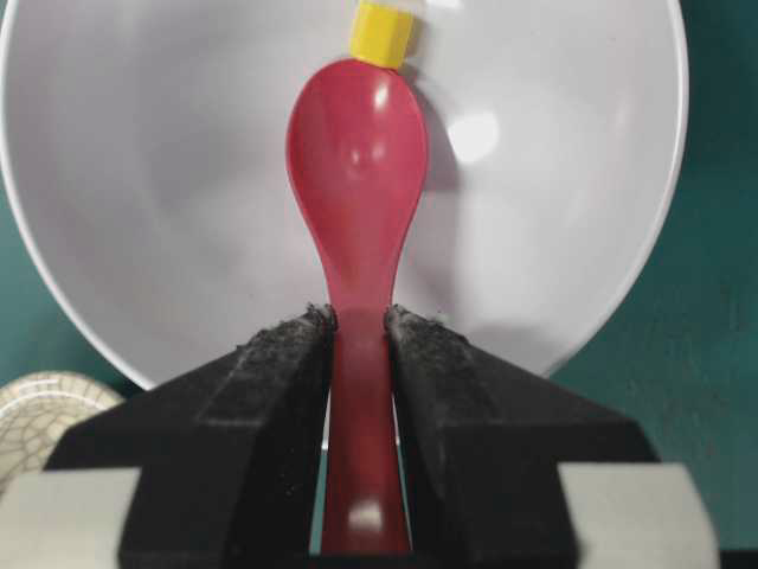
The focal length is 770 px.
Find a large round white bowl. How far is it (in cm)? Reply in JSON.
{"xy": [143, 178], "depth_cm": 21.1}
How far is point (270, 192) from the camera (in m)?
0.224
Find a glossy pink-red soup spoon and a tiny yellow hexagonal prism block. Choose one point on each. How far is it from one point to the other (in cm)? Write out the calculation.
Glossy pink-red soup spoon: at (357, 178), depth ≈ 19.4 cm
Tiny yellow hexagonal prism block: at (381, 31), depth ≈ 20.1 cm
Offset in the image plane ≈ 4.0 cm
Depth offset = 20.1 − 19.4 = 0.7 cm
Total distance = √(offset in the image plane² + depth offset²) = √(4.0² + 0.7²) = 4.1 cm
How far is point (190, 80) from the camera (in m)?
0.216
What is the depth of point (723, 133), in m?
0.229
